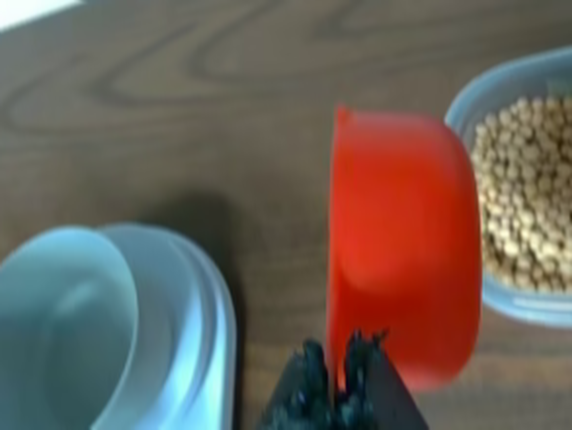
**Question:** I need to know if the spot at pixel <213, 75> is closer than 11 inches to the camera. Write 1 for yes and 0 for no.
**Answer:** 0

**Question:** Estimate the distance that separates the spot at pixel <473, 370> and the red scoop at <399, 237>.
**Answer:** 8.8 inches

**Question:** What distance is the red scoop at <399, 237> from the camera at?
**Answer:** 4.4 inches

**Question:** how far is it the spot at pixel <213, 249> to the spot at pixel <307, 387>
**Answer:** 12.9 inches

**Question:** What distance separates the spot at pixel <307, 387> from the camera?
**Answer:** 3.2 inches

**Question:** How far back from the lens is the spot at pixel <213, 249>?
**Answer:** 16.0 inches

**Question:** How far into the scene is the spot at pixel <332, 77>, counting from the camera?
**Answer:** 16.2 inches

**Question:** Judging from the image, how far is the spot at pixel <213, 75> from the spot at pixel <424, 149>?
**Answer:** 14.2 inches

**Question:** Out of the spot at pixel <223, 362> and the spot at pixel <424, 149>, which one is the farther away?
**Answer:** the spot at pixel <223, 362>

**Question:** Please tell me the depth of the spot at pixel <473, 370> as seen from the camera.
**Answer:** 12.2 inches

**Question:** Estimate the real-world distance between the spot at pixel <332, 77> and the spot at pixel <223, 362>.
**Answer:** 7.6 inches

